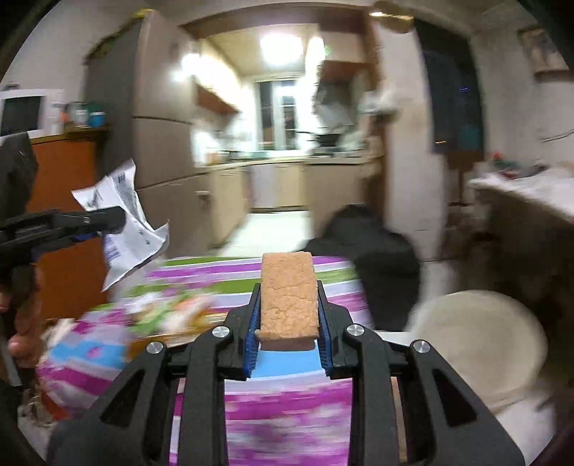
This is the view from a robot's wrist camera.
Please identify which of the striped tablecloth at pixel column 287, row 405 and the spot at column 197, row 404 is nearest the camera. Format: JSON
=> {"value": "spot at column 197, row 404"}
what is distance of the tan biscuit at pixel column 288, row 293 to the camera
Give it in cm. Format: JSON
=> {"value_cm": 11}
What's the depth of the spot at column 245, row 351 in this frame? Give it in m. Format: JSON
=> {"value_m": 0.07}
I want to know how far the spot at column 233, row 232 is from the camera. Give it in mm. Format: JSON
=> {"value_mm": 2471}
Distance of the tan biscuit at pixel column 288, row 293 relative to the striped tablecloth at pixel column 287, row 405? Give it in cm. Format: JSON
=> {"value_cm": 23}
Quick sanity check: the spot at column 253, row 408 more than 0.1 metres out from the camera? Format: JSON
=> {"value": true}
